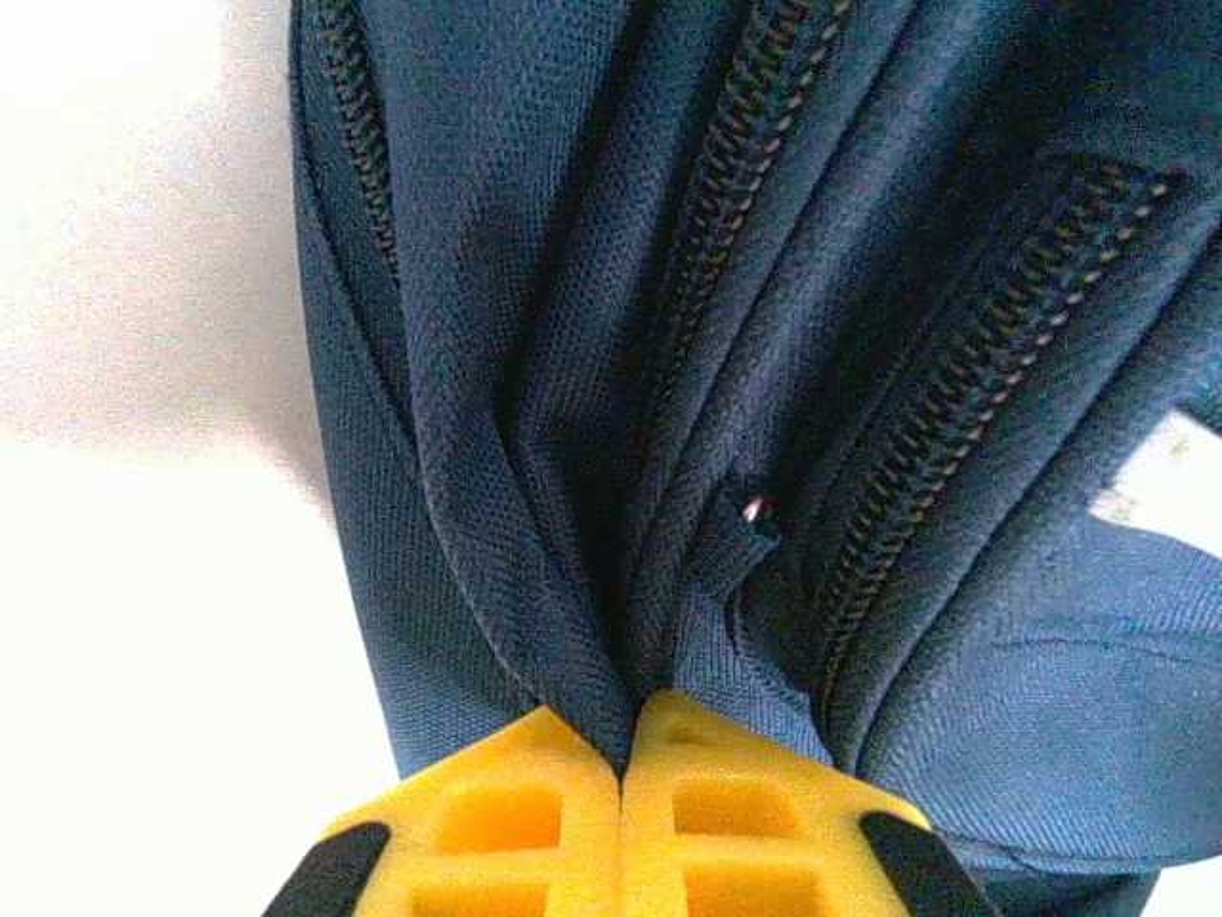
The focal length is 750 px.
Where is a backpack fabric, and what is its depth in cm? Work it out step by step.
Position in the image: (573, 381)
Edge pixels: (327, 458), (1127, 458)
Apparent span = 1127 - 327 = 800 px
True span ≈ 9.1 cm
Distance = focal length * true span / apparent span = 750 * 9.1 / 800 = 8.5 cm
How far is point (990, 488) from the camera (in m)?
0.078
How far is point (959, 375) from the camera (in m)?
0.077
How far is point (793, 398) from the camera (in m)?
0.088
